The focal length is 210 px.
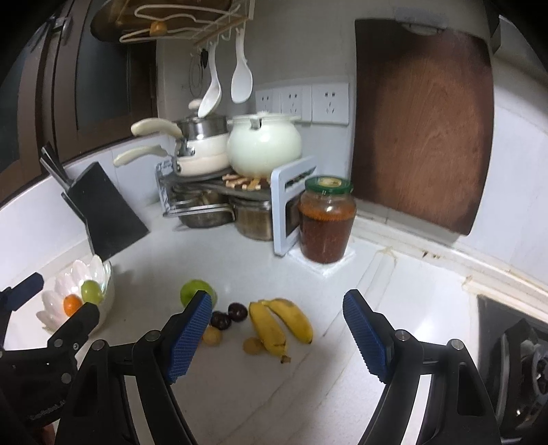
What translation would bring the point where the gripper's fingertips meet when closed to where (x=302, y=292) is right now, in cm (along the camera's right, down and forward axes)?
(3.9, 5.5, 19.7)

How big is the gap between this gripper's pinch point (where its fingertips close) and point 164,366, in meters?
0.08

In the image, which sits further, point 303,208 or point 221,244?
point 221,244

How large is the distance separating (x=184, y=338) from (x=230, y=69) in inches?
21.67

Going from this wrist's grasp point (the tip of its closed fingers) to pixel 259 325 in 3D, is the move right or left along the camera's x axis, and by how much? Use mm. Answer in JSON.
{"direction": "left", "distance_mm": 24}

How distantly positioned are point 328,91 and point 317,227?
0.29 m

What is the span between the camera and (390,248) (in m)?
0.41

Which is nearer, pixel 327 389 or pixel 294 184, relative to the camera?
pixel 327 389

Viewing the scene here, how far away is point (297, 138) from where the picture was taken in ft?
1.22

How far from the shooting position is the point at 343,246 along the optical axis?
0.36m

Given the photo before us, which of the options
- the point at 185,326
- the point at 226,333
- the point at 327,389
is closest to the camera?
the point at 185,326

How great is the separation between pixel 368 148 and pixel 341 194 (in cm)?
12.4

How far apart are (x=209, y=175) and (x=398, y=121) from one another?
0.40 meters

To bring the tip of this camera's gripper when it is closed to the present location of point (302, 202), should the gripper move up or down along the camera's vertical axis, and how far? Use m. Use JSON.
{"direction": "up", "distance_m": 0.090}

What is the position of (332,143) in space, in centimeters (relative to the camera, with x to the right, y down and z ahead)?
(11.8, -19.7, 41.3)

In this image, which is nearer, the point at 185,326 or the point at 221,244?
the point at 185,326

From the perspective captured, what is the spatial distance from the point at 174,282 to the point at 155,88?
1.951 feet

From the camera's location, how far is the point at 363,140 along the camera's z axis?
0.34 meters

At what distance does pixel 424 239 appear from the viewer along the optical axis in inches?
14.21

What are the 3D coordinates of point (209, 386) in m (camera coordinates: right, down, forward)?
(-0.079, 0.177, 0.190)

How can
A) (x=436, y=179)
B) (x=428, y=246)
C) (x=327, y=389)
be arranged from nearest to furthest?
(x=327, y=389) → (x=436, y=179) → (x=428, y=246)

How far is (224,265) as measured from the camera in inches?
15.28

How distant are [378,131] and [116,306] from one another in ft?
1.85

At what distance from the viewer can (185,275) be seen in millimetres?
362

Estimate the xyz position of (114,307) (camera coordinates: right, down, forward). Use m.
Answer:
(-0.290, 0.130, 0.278)

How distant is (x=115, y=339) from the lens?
8.84 inches

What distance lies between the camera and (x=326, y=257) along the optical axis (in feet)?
1.21
